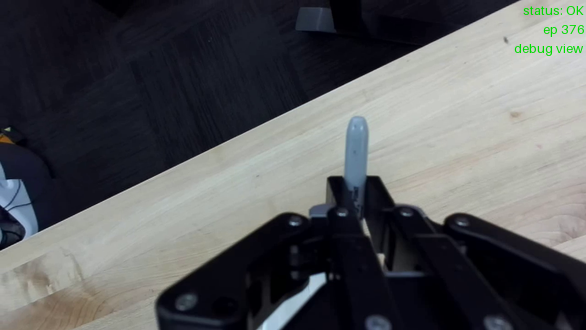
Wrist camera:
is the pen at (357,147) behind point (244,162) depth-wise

no

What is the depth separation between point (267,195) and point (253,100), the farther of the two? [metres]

0.92

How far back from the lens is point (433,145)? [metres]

0.29

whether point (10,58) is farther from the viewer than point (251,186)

yes

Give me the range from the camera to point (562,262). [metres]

0.10

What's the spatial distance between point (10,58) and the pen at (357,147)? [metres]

1.87

